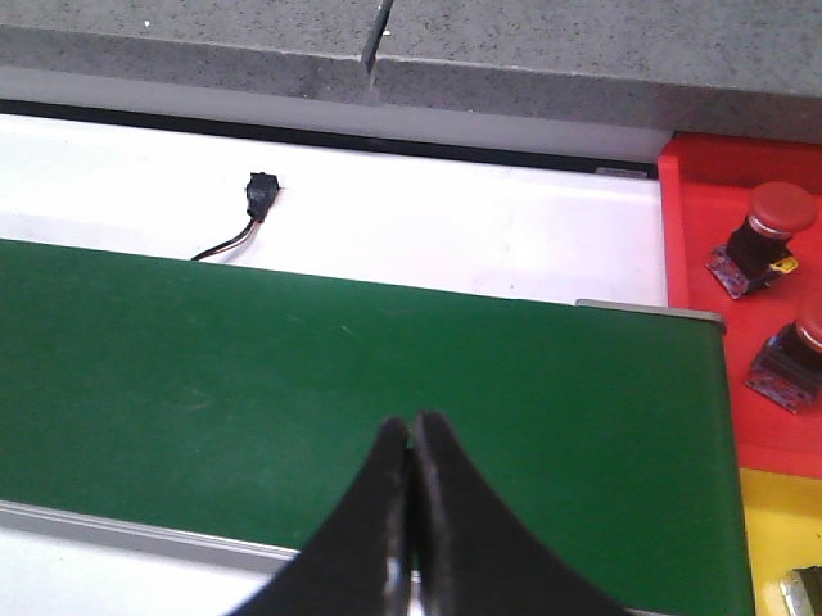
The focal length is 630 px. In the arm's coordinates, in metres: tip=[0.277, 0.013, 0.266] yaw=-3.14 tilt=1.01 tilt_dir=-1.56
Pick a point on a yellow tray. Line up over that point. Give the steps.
Yellow tray: pixel (771, 540)
Spot straight below the gripper: below the picture
Gap right in the picture: about 0.180 m
Gap up in the picture: about 0.054 m
Picture right, in the arm's axes = (cos(yaw), sin(yaw)) = (cos(-3.14), sin(-3.14)) = (-1.000, -0.002)
Picture up, in the arm's axes = (-sin(yaw), cos(yaw)) = (0.002, -1.000)
Move = gap right * picture right + gap up * picture up = 0.180 * (-1.000, -0.002) + 0.054 * (0.002, -1.000) = (-0.180, -0.054) m
Target = tip + move = (0.277, 0.013) + (-0.180, -0.054) = (0.097, -0.041) m
Distance to move = sqrt((-0.180)^2 + (-0.054)^2) = 0.188 m
Already lined up (within 0.02 m)? 0.188 >= 0.02, so no
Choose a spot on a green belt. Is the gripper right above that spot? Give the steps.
Green belt: pixel (323, 386)
Spot straight below the gripper: below the picture
Gap right in the picture: about -0.053 m
Gap up in the picture: about 0.113 m
Picture right, in the arm's axes = (cos(yaw), sin(yaw)) = (cos(-3.14), sin(-3.14)) = (-1.000, -0.002)
Picture up, in the arm's axes = (-sin(yaw), cos(yaw)) = (0.002, -1.000)
Move = gap right * picture right + gap up * picture up = -0.053 * (-1.000, -0.002) + 0.113 * (0.002, -1.000) = (0.053, -0.113) m
Target = tip + move = (0.277, 0.013) + (0.053, -0.113) = (0.330, -0.100) m
Distance to move = sqrt(0.053^2 + (-0.113)^2) = 0.125 m
Lined up (within 0.02 m)? 0.125 >= 0.02, so no
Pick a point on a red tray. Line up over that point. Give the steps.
Red tray: pixel (700, 207)
Spot straight below the gripper: below the picture
Gap right in the picture: about 0.205 m
Gap up in the picture: about 0.289 m
Picture right, in the arm's axes = (cos(yaw), sin(yaw)) = (cos(-3.14), sin(-3.14)) = (-1.000, -0.002)
Picture up, in the arm's axes = (-sin(yaw), cos(yaw)) = (0.002, -1.000)
Move = gap right * picture right + gap up * picture up = 0.205 * (-1.000, -0.002) + 0.289 * (0.002, -1.000) = (-0.204, -0.289) m
Target = tip + move = (0.277, 0.013) + (-0.204, -0.289) = (0.073, -0.276) m
Distance to move = sqrt((-0.204)^2 + (-0.289)^2) = 0.354 m
Already lined up (within 0.02 m)? 0.354 >= 0.02, so no
